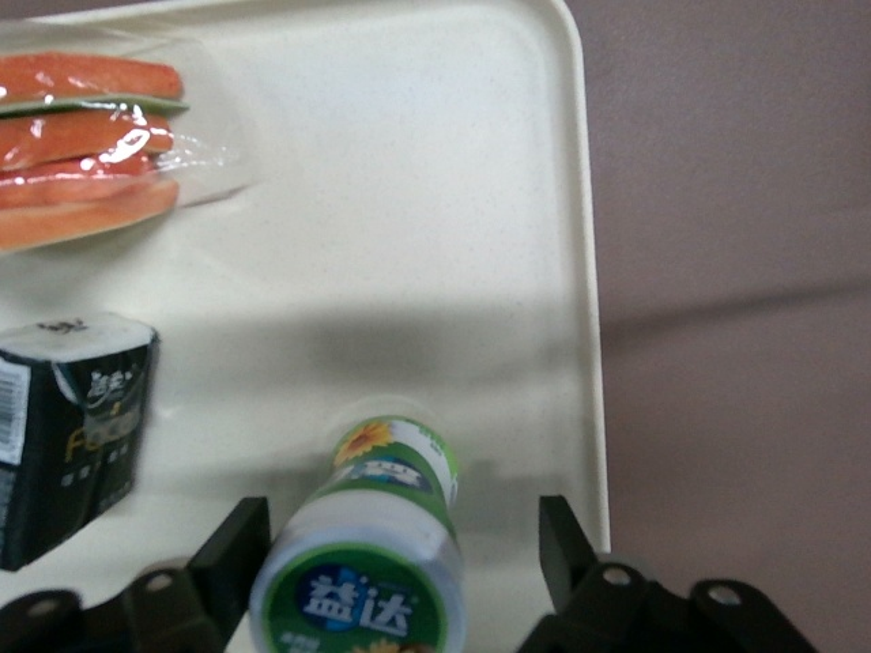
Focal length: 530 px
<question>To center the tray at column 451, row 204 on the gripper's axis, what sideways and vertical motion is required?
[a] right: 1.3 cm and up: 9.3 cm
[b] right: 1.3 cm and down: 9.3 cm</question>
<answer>a</answer>
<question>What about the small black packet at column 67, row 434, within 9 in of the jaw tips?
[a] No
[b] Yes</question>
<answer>b</answer>
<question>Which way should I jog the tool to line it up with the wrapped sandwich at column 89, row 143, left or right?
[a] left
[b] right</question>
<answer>a</answer>
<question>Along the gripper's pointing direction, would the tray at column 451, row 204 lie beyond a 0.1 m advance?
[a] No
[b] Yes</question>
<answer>a</answer>
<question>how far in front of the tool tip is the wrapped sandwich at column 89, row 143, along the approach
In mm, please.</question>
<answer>12 mm</answer>
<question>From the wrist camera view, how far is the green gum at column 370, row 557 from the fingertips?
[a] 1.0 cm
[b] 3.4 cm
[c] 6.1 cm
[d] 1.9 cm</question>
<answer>b</answer>
